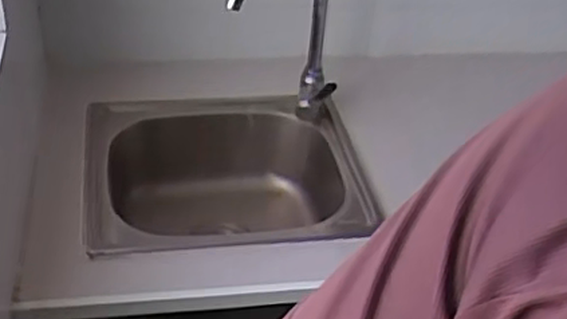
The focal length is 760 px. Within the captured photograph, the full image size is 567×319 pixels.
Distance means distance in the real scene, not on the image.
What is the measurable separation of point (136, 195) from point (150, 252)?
293mm

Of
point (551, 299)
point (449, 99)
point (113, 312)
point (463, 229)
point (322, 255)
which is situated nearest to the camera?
point (551, 299)

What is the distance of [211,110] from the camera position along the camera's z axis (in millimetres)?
1299

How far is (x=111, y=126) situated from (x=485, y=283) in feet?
3.253

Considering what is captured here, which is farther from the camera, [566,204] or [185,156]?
[185,156]

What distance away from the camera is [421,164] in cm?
152.3

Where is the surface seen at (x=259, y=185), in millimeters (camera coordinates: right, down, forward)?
(-43, 46, 1339)

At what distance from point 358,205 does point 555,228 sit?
83.6cm

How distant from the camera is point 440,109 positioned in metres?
1.544

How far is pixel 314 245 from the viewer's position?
1060 mm

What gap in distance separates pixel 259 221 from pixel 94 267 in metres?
0.421

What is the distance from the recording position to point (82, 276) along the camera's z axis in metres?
0.958

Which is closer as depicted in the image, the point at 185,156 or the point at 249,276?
the point at 249,276

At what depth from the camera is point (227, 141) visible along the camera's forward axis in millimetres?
1326

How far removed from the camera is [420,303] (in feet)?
1.133

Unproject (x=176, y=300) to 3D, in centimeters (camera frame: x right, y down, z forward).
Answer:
(-13.5, 17.8, 95.1)

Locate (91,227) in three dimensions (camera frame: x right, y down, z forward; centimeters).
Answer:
(-25.7, 9.1, 101.4)

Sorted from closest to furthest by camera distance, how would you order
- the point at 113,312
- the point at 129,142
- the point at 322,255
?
1. the point at 113,312
2. the point at 322,255
3. the point at 129,142

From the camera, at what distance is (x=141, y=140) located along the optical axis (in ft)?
4.119

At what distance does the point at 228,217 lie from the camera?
1.338 meters

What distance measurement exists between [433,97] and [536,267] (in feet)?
4.205

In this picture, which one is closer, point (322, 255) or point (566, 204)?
point (566, 204)

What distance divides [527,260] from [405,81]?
4.046 feet
